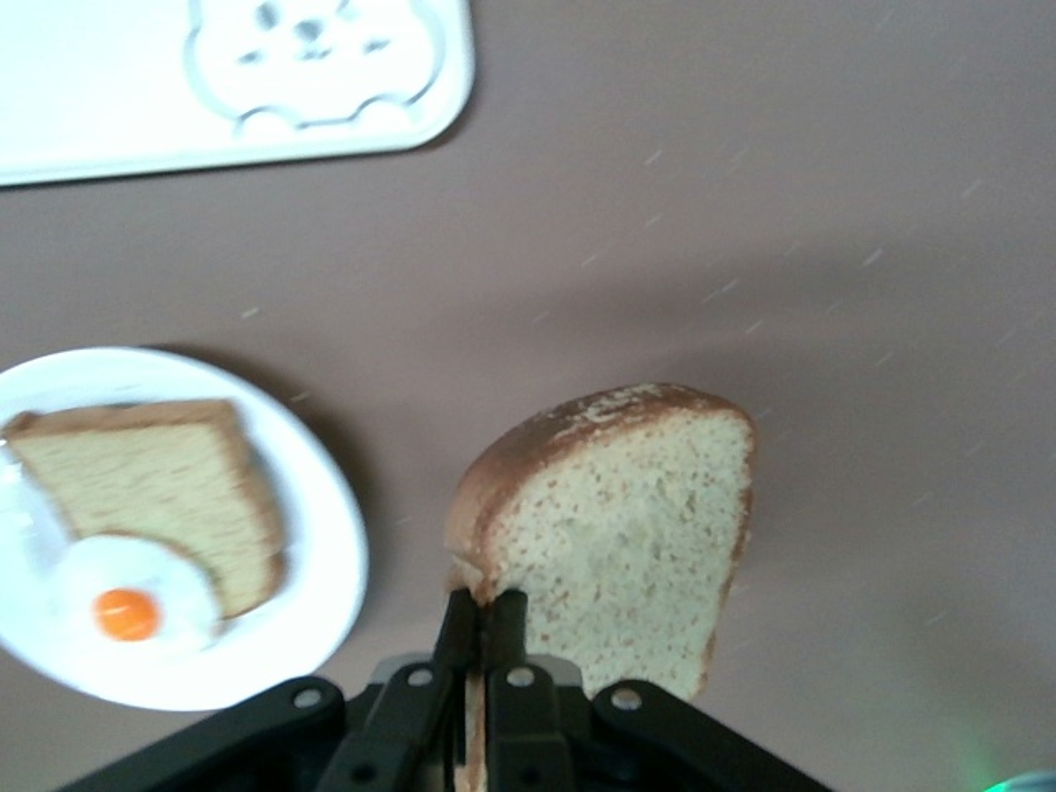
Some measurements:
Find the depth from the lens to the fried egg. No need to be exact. Roughly 35 centimetres
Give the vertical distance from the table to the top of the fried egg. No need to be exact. Roughly 4 centimetres
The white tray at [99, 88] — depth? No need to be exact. Roughly 29 centimetres
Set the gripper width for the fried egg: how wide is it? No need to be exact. Roughly 9 centimetres
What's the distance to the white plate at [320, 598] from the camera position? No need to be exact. Roughly 36 centimetres
